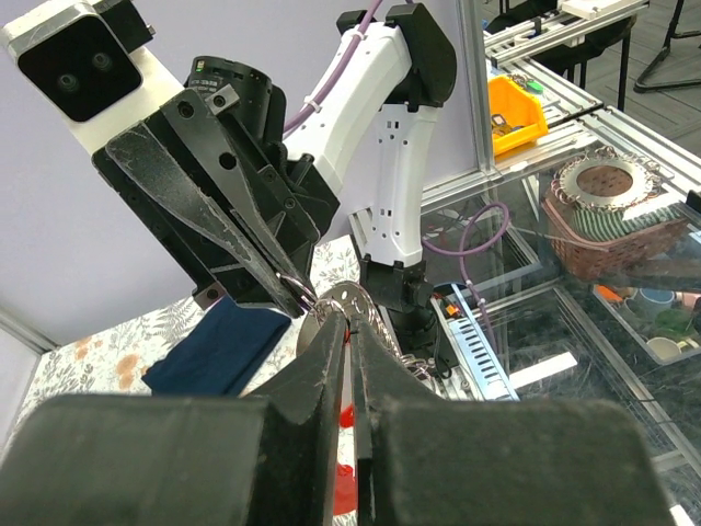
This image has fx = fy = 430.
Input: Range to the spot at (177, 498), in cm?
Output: That's 3.0 centimetres.
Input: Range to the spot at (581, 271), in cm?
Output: That's 63.2 centimetres.
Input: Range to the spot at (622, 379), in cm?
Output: That's 51.3 centimetres.
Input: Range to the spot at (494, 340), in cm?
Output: That's 60.3 centimetres.
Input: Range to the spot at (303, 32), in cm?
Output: That's 64.2 centimetres.
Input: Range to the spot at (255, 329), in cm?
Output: That's 72.7 centimetres.
